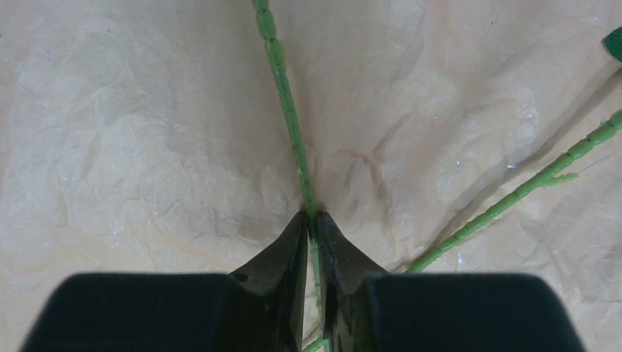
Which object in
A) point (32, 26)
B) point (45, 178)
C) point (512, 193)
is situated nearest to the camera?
point (32, 26)

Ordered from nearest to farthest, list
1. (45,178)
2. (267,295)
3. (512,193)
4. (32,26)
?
(267,295), (32,26), (45,178), (512,193)

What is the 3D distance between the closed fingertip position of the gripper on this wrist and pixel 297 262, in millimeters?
43

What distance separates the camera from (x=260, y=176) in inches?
5.28

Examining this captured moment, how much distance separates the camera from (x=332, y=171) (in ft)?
0.448

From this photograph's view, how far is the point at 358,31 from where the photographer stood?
0.382 ft

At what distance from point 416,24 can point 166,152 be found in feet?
0.355

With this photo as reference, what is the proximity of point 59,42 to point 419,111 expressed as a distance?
13.3 centimetres

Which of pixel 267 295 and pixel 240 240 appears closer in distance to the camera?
pixel 267 295

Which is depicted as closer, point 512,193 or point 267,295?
point 267,295

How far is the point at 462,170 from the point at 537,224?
5.1cm

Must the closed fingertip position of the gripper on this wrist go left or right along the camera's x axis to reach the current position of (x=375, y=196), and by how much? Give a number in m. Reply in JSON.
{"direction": "right", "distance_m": 0.028}

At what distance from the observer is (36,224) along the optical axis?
13.1 cm

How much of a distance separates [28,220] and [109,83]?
0.070 metres

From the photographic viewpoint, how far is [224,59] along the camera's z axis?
0.115 meters

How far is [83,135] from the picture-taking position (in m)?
0.119

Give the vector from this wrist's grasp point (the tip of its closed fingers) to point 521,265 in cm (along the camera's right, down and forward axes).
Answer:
(10.6, 2.6, 1.1)

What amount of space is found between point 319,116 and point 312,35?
0.098 ft

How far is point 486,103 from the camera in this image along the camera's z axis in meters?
0.132

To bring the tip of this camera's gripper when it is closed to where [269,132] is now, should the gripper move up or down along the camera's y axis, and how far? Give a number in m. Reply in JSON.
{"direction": "up", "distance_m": 0.037}

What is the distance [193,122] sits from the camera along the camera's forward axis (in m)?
0.122

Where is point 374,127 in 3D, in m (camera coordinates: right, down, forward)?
(0.025, -0.022, 0.131)

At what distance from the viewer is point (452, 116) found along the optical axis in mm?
133

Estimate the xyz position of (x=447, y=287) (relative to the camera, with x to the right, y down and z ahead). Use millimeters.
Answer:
(14, 11, 32)

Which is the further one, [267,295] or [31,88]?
[31,88]

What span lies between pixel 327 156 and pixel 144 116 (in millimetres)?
73

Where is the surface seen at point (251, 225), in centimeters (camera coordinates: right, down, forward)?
(-2.8, 2.1, 14.4)
